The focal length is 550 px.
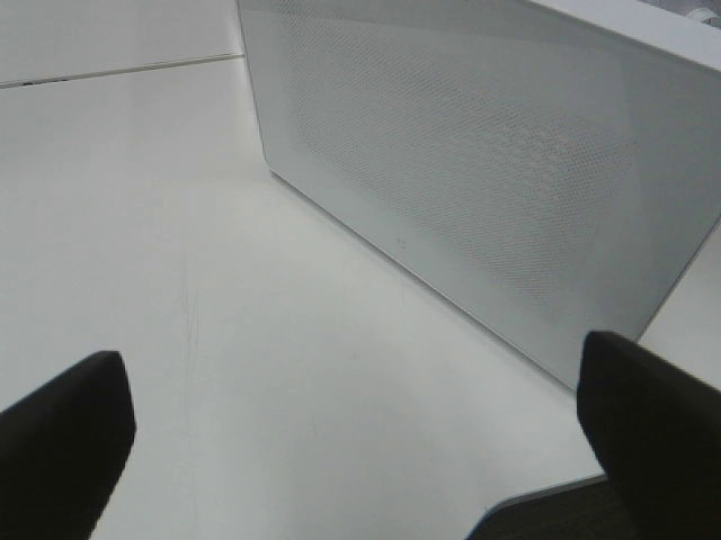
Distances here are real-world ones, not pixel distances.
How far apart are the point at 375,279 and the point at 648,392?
0.36m

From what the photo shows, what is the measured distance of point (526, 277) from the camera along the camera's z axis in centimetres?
34.9

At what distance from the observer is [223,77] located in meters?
0.66

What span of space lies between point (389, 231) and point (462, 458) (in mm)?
174

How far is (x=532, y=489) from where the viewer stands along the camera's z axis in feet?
1.13

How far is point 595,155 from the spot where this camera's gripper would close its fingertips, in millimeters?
197

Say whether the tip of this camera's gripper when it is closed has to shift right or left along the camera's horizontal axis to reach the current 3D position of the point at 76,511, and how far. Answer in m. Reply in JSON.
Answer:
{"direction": "left", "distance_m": 0.050}

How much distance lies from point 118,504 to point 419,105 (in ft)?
1.00

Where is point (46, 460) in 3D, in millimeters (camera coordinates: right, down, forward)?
(-50, 35, 91)

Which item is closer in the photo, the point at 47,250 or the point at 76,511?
the point at 76,511

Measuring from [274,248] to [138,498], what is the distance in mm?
214

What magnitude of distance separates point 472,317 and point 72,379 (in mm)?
356

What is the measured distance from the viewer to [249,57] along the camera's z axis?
0.44 m

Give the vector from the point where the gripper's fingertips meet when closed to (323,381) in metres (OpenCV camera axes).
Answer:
(-0.024, 0.065, 0.275)

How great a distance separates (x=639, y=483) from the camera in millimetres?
102

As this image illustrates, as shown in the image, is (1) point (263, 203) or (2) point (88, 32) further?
(2) point (88, 32)

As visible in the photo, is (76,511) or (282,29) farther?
(282,29)

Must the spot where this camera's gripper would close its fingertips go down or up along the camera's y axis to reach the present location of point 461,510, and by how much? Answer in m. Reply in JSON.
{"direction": "down", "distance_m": 0.128}

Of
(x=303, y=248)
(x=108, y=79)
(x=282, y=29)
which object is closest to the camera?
(x=282, y=29)

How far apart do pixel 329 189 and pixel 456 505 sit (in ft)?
0.85

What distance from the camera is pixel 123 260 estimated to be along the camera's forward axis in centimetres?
47.5

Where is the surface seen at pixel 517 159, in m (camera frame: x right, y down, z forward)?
(0.085, -0.046, 0.299)

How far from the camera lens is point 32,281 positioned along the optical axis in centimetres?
46.2

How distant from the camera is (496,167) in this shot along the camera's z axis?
31.4 cm

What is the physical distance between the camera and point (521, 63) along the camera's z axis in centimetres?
26.5

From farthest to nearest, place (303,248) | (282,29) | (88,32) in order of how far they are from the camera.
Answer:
1. (88,32)
2. (303,248)
3. (282,29)

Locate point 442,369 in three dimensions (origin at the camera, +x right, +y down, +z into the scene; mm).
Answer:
(60, 89, 400)
